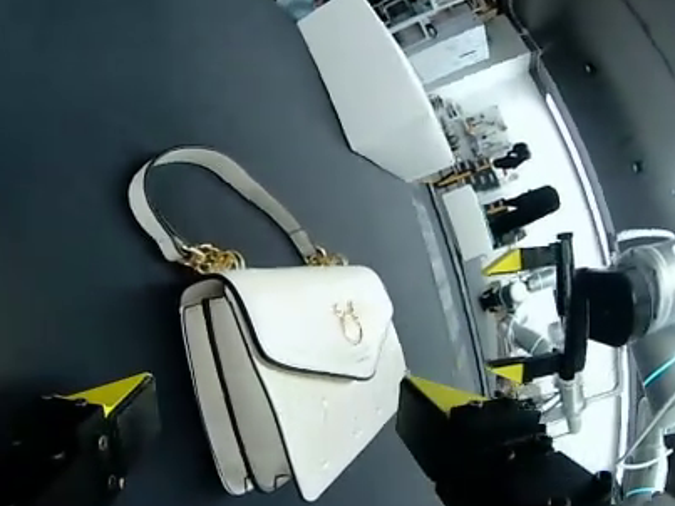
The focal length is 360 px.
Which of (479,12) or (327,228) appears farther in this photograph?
(479,12)

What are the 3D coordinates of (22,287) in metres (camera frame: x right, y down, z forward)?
(-0.144, 0.016, 0.115)

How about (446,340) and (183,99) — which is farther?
(446,340)

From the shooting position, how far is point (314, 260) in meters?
0.347

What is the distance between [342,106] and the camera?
58.4cm

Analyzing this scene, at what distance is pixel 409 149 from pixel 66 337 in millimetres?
616

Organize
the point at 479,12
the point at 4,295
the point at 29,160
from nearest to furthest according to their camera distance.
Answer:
the point at 4,295
the point at 29,160
the point at 479,12

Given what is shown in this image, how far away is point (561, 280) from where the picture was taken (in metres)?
0.311

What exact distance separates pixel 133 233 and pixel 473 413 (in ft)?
0.636

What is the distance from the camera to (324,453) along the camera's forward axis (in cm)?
18.5

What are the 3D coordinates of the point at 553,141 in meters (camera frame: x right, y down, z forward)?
(3.219, -1.590, 4.298)

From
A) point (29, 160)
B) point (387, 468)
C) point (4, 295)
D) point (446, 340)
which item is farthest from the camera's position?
point (446, 340)

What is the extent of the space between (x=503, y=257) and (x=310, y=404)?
22.9cm

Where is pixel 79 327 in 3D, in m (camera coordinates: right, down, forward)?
(-0.125, 0.037, 0.138)

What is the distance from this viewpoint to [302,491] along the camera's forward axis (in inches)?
6.13

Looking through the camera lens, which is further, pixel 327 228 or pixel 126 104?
pixel 327 228

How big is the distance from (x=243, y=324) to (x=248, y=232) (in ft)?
0.416

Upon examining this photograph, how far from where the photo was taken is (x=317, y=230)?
390mm

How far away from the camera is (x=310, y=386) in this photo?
19.7 cm

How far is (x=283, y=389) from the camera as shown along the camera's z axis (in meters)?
0.175

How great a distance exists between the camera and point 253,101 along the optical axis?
1.182ft

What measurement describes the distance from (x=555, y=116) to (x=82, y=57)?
5.658m

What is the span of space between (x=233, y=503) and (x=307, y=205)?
11.90 inches
